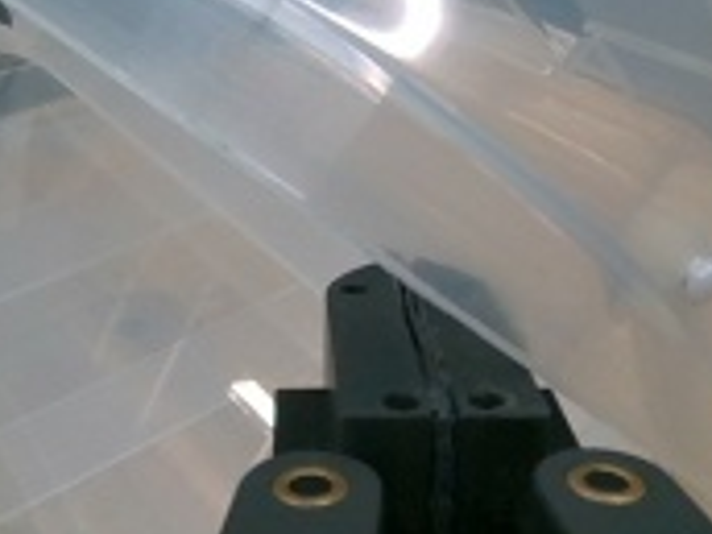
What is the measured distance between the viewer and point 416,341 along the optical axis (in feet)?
0.31

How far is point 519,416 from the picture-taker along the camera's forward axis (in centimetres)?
8.1

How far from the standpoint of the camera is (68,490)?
297 millimetres

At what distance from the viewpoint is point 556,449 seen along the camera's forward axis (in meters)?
0.08

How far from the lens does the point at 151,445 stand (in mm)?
312

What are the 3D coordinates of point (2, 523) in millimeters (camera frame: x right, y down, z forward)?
(-115, 83, 287)

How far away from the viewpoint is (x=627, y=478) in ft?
0.24

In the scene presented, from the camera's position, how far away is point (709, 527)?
6.5 centimetres

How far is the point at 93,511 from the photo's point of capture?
0.29 metres

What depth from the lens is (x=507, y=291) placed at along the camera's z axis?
99 millimetres

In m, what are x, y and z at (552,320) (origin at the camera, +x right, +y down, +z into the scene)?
(0.022, 0.006, 0.100)
